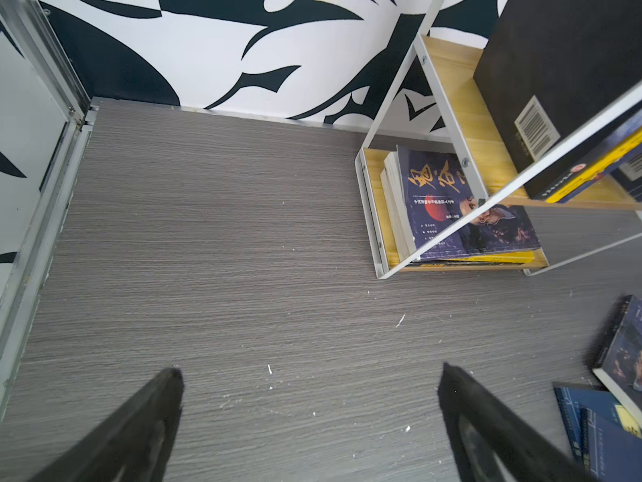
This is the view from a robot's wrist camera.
hey which is further back, pixel <230, 252> or pixel <115, 462>
Use a full sentence.
Answer: Between pixel <230, 252> and pixel <115, 462>, the one lying at greater depth is pixel <230, 252>.
hey which is further back, pixel <574, 97> or pixel <35, 107>
Use a full sentence.
Answer: Between pixel <574, 97> and pixel <35, 107>, the one lying at greater depth is pixel <35, 107>.
hey which is further back, pixel <389, 371> or pixel <38, 455>
Use a full sentence.
Answer: Between pixel <389, 371> and pixel <38, 455>, the one lying at greater depth is pixel <389, 371>.
What's the camera depth reading for pixel <428, 363>? Measure in cm. Use a full sentence.
Answer: The distance from the camera to pixel <428, 363> comes out to 37.0 cm.
